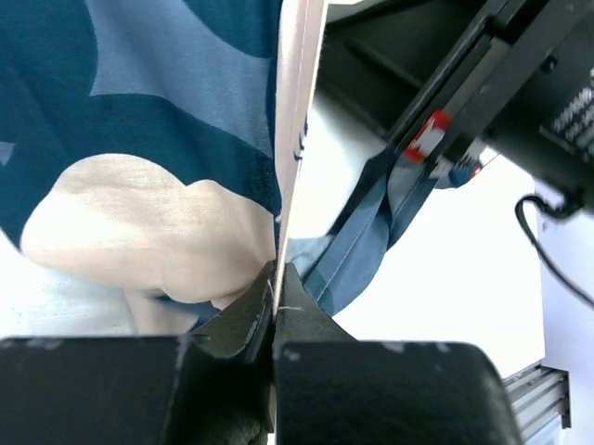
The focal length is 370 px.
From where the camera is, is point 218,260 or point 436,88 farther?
point 218,260

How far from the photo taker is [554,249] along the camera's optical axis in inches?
25.15

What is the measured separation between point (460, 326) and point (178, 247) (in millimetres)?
383

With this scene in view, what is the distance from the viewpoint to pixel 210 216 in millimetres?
192

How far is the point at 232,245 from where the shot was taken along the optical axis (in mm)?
195

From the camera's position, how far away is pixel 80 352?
0.033 m

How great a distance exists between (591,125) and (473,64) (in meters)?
0.043

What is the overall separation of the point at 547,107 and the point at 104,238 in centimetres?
19.0

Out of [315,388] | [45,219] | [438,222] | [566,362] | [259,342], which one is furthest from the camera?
[566,362]

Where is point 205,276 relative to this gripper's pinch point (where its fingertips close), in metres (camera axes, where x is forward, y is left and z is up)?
(0.042, 0.042, -0.009)

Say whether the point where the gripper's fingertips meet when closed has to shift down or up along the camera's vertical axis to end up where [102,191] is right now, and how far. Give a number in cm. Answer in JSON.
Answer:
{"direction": "up", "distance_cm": 3.4}

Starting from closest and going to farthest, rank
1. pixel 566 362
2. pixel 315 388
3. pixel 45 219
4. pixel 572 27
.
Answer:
pixel 315 388, pixel 572 27, pixel 45 219, pixel 566 362

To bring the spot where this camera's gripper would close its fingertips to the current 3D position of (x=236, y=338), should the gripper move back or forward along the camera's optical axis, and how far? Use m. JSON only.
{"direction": "back", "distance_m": 0.076}

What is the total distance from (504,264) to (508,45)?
473mm

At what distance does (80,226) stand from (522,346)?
61.0 centimetres

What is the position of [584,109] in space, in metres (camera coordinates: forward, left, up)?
(0.118, -0.095, 0.038)

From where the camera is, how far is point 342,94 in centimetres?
16.7

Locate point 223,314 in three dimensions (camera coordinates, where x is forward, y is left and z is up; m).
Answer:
(0.091, 0.018, -0.022)

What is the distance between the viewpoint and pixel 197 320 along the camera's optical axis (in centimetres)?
21.3

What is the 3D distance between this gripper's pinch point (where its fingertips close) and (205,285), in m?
0.061

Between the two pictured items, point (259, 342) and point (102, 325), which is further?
point (102, 325)

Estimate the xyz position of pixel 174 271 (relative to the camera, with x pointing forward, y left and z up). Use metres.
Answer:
(0.186, 0.062, -0.023)

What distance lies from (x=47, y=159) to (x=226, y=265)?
0.096 m

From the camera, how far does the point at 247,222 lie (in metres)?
0.196

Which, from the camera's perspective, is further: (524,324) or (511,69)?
(524,324)

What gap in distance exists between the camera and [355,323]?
1.101 feet

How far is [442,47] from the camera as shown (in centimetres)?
14.6
